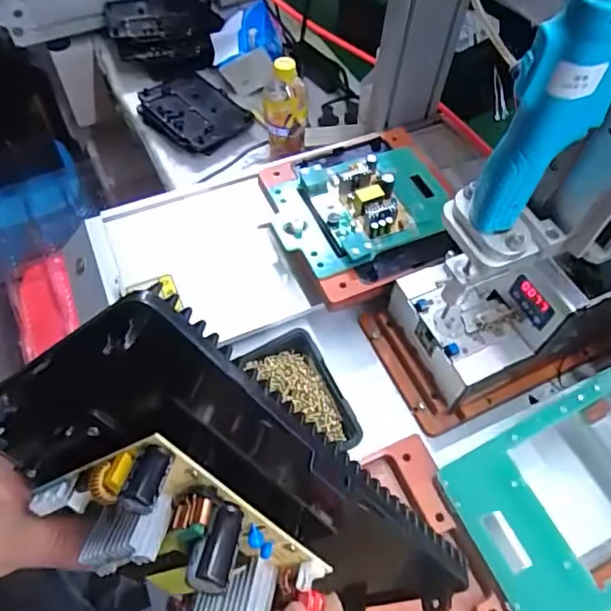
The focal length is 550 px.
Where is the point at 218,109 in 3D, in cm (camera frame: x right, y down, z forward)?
(-15.4, -34.7, 94.9)

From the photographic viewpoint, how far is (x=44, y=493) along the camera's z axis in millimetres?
237

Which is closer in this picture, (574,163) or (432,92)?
(574,163)

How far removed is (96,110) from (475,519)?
118.5 cm

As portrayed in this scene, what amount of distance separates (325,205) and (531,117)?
1.113 feet

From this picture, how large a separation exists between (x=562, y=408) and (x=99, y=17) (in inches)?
41.53

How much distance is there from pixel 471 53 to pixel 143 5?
2.091ft

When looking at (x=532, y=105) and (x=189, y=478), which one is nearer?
(x=189, y=478)

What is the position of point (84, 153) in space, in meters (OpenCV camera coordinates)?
(-0.552, -0.380, 1.343)

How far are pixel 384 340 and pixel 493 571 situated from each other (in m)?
0.233

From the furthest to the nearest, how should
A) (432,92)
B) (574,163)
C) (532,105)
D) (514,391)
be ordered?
1. (432,92)
2. (514,391)
3. (574,163)
4. (532,105)

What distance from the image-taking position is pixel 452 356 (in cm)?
50.9

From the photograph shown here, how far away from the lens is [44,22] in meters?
1.051

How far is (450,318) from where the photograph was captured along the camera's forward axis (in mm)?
521

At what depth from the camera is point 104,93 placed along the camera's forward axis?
1201mm

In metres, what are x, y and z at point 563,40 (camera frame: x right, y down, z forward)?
(0.123, -0.127, 0.256)

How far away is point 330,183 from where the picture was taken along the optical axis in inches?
24.72

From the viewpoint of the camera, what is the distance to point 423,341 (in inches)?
21.58

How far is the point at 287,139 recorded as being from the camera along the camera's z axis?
32.81 inches

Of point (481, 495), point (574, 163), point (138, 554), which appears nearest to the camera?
point (138, 554)

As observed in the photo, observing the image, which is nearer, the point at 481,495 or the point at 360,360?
the point at 481,495

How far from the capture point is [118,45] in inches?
41.06

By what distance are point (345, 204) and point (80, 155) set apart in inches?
39.19
